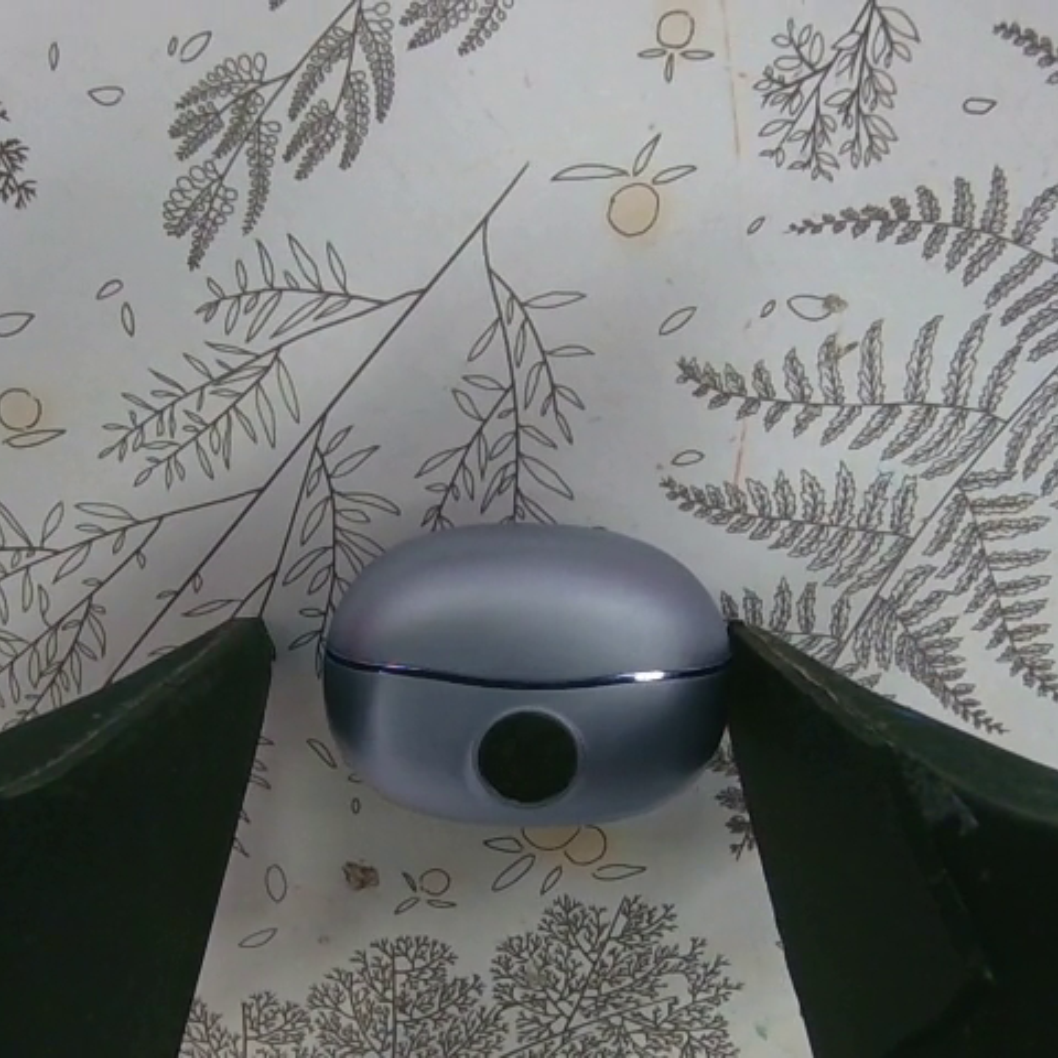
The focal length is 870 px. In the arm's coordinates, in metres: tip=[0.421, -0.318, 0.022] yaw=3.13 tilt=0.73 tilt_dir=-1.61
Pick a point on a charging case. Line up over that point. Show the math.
Charging case: at (523, 673)
Going straight down, the gripper lands at: (495, 641)
Offset right in the picture ≈ 0.003 m
Offset up in the picture ≈ 0.003 m
Picture right, in the arm's axes = (cos(yaw), sin(yaw)) = (cos(3.13), sin(3.13)) = (-1.000, 0.012)
Picture up, in the arm's axes = (-sin(yaw), cos(yaw)) = (-0.012, -1.000)
Move = offset right × picture right + offset up × picture up = 0.003 × (-1.000, 0.012) + 0.003 × (-0.012, -1.000) = (-0.003, -0.003) m
Target = tip + move = (0.421, -0.318) + (-0.003, -0.003) = (0.418, -0.321) m
Distance to move = √((-0.003)² + (-0.003)²) = 0.004 m
Lined up before moving (within 0.02 m)? 0.004 < 0.02, so yes
